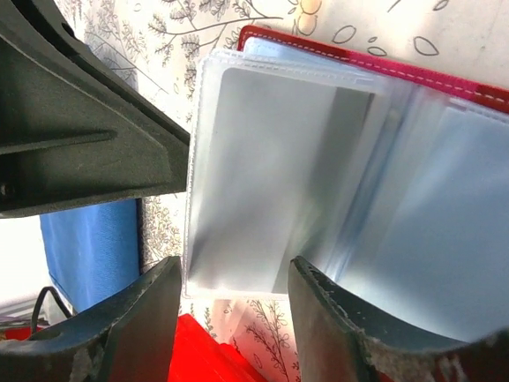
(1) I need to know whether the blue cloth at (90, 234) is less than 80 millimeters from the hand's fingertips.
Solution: nope
